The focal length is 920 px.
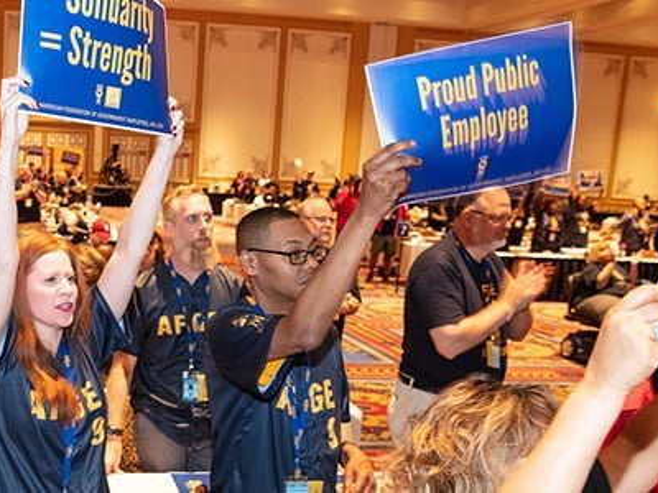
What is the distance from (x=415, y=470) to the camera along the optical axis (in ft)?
4.46

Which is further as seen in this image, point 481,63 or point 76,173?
point 76,173

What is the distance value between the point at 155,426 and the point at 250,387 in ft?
4.92

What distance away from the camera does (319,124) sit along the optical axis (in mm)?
23301

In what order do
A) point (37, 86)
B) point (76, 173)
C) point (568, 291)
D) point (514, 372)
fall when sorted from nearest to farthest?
point (37, 86)
point (514, 372)
point (568, 291)
point (76, 173)

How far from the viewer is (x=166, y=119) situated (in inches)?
99.6

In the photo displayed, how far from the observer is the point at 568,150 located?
243 centimetres

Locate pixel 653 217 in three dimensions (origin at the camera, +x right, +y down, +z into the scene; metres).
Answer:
(8.14, -0.72, 23.38)

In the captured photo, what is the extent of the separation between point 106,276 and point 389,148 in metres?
1.02

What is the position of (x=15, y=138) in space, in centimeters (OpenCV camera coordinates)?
(-72, -25, 209)

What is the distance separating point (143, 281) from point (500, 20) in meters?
17.6

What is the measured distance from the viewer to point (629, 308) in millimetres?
1180

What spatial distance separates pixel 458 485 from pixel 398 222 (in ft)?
38.3

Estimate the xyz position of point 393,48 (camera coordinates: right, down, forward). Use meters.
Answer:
(1.59, -4.87, 22.73)

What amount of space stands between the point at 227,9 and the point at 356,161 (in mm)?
5054

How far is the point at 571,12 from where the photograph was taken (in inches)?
722

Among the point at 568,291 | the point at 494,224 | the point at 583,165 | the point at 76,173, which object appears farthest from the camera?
the point at 583,165

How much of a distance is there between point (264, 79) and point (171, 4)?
122 inches

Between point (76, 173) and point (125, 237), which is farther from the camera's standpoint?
point (76, 173)

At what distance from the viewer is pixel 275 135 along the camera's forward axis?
916 inches

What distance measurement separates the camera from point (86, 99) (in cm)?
227

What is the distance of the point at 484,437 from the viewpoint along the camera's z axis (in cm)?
134

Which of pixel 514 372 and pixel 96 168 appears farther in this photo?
pixel 96 168
